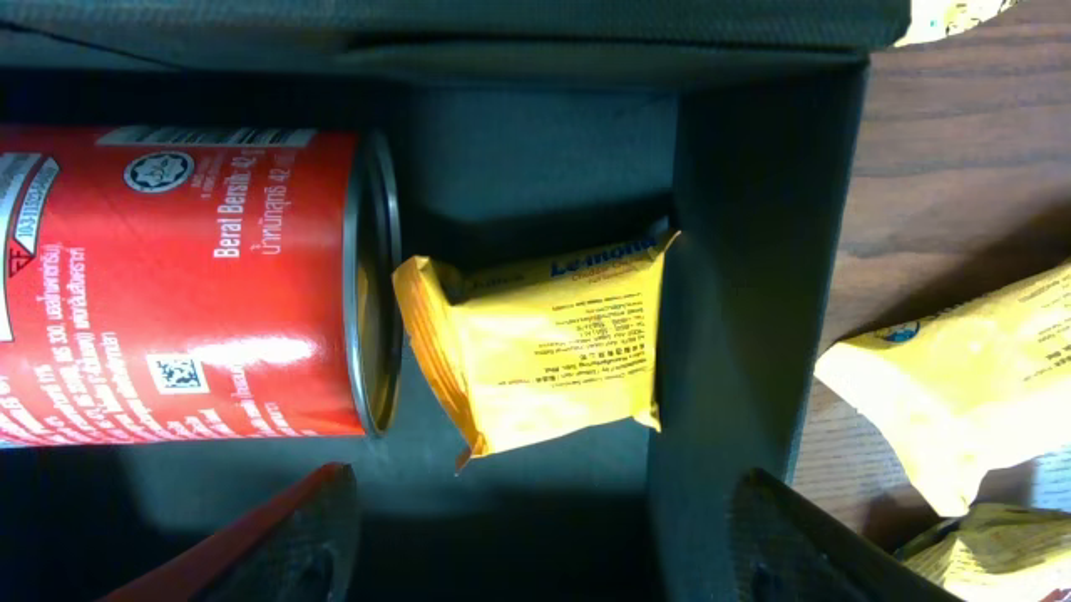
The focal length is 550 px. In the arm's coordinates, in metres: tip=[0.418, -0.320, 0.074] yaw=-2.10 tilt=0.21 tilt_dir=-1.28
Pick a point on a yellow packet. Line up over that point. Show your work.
Yellow packet: pixel (532, 333)
Where the gripper would land: (507, 374)
Error right in the image ≈ 0.006 m
Error up in the image ≈ 0.011 m
Image right, in the arm's axes = (cos(yaw), sin(yaw)) = (cos(-2.10), sin(-2.10)) = (-0.505, -0.863)
Image up, in the arm's axes = (-sin(yaw), cos(yaw)) = (0.863, -0.505)
Move = error right × image right + error up × image up = 0.006 × (-0.505, -0.863) + 0.011 × (0.863, -0.505) = (0.006, -0.011) m
Target = tip + move = (0.418, -0.320) + (0.006, -0.011) = (0.424, -0.331) m
Distance to move = √(0.006² + (-0.011)²) = 0.013 m
Lined up already (within 0.02 m)? 0.013 < 0.02, so yes
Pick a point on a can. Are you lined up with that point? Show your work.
Can: pixel (203, 320)
Where the gripper would land: (507, 374)
Error right in the image ≈ -0.054 m
Error up in the image ≈ 0.031 m
Image right, in the arm's axes = (cos(yaw), sin(yaw)) = (cos(-2.10), sin(-2.10)) = (-0.505, -0.863)
Image up, in the arm's axes = (-sin(yaw), cos(yaw)) = (0.863, -0.505)
Move = error right × image right + error up × image up = -0.054 × (-0.505, -0.863) + 0.031 × (0.863, -0.505) = (0.054, 0.031) m
Target = tip + move = (0.418, -0.320) + (0.054, 0.031) = (0.472, -0.289) m
Distance to move = √(0.054² + 0.031²) = 0.062 m
Lined up (within 0.02 m)? 0.062 ≥ 0.02, so no
